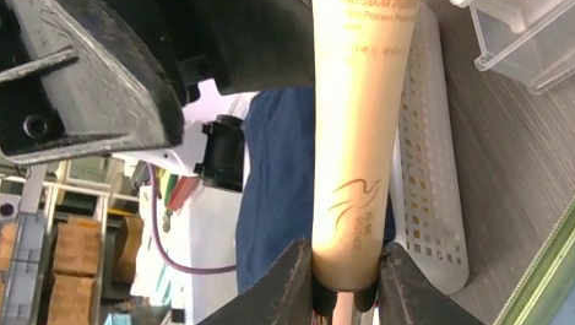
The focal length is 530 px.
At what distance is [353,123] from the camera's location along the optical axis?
0.11 meters

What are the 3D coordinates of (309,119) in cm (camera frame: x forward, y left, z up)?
(44.9, -2.0, 3.5)

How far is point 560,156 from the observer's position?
1.171 ft

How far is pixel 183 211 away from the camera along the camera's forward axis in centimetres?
121.5

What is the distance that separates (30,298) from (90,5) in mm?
3995

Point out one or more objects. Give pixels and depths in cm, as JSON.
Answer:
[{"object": "cream tube", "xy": [362, 69], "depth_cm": 10.6}]

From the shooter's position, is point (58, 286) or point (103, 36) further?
point (58, 286)

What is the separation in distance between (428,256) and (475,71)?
185 mm

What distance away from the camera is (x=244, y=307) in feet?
0.31

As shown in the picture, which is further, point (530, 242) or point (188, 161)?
point (188, 161)

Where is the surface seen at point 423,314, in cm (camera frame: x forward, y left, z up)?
(8.8, -2.3, -2.6)

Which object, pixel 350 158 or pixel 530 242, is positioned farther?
pixel 530 242

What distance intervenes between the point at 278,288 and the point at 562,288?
170mm

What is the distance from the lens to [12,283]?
366.2 centimetres

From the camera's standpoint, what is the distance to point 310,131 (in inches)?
17.59

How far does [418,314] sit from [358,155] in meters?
0.04

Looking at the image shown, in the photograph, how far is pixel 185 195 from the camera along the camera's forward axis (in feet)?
3.92

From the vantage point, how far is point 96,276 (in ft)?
12.92
